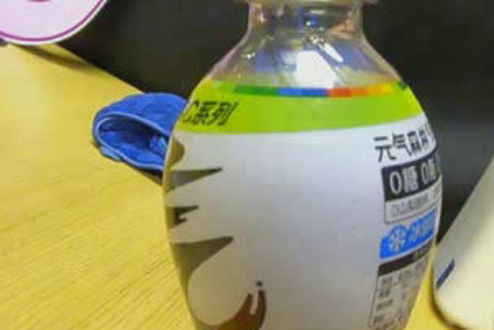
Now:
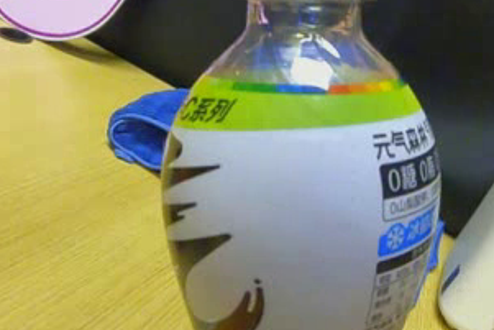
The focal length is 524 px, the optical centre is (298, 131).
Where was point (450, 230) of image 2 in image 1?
[442, 229]
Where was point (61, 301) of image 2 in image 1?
[60, 292]
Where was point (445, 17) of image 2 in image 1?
[427, 21]
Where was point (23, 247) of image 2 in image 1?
[15, 238]
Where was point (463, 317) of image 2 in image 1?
[461, 311]
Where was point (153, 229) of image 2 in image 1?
[149, 226]
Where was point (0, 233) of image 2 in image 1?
out of view
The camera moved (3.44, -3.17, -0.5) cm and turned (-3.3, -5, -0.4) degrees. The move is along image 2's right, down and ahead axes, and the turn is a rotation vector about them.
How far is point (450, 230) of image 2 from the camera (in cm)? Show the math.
In image 1: (442, 229)
Lens distortion: too large to triangulate
Depth: about 69.9 cm
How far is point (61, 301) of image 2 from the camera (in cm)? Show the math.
In image 1: (60, 292)
Lens distortion: too large to triangulate
Depth: about 28.8 cm
